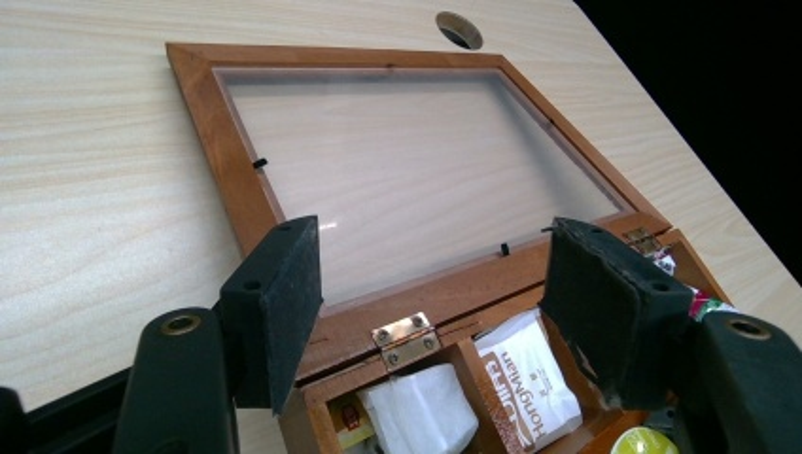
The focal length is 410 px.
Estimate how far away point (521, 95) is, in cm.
32.0
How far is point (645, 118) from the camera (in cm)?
44.8
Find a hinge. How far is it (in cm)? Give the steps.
Position in the image: (405, 339)
Edges: (397, 321), (415, 360)
Apparent span = √((415 − 397)² + (360 − 321)²) = 43 px
Actual span ≈ 1.6 cm
Depth = focal length × actual span ÷ apparent span = 410 × 1.6 ÷ 43 = 15.3 cm
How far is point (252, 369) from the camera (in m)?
0.071
